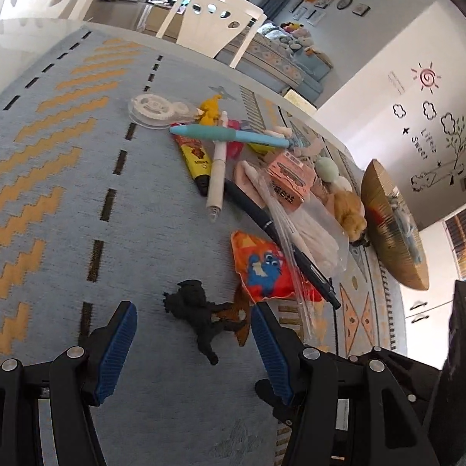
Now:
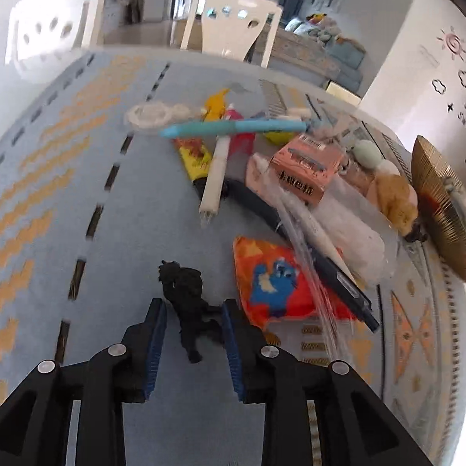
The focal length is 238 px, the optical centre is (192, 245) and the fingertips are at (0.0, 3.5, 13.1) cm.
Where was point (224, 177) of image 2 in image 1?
[224, 178]
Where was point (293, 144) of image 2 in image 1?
[280, 159]
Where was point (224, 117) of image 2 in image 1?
[219, 122]
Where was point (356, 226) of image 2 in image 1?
[318, 230]
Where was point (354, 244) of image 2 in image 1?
[316, 244]
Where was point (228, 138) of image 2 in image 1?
[225, 143]
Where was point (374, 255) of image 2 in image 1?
[331, 254]
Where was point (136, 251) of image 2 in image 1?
[151, 237]
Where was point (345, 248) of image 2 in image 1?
[310, 246]
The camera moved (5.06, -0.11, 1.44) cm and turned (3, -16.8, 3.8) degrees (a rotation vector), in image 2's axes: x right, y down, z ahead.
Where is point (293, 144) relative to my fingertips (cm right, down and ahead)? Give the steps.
Same point in image 1: (280, 159)
Lens distortion: significant, but it mostly cancels in the depth
Without the rotation = (280, 159) rotated by (-3, 16.8, -3.8) degrees = (362, 151)
Parallax in x = 362 − 293 = 69 px
Pixels from centre = 362 − 192 = 170 px
Depth = (focal length × move right − pixels from centre × move ahead) ÷ parallax = (238 × 5.06 − 170 × 1.44) ÷ 69 = (1204.28 − 244.8) ÷ 69 = 959.48 ÷ 69 = 13.9 cm
Right of the camera ≈ 6.7 cm
Down from the camera ≈ -6.8 cm
Offset = (right, down, depth) − fingertips = (6.7, -6.8, 13.9) − (0.0, 3.5, 13.1) = (6.7, -10.3, 0.8) cm
If I closed now, would that point be between the fingertips? no
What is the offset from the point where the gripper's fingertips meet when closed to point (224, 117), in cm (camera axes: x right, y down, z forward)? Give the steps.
Same point in image 1: (219, 122)
Lens distortion: significant, but it mostly cancels in the depth
Without the rotation = (219, 122) rotated by (-3, 16.8, -3.8) degrees = (284, 125)
Parallax in x = 284 − 224 = 60 px
Pixels from centre = 284 − 192 = 92 px
Depth = (focal length × move right − pixels from centre × move ahead) ÷ parallax = (238 × 5.06 − 92 × 1.44) ÷ 60 = (1204.28 − 132.48) ÷ 60 = 1071.8 ÷ 60 = 17.9 cm
Right of the camera ≈ 2.7 cm
Down from the camera ≈ -10.9 cm
Offset = (right, down, depth) − fingertips = (2.7, -10.9, 17.9) − (0.0, 3.5, 13.1) = (2.7, -14.4, 4.8) cm
If I closed now, would that point be between the fingertips? no
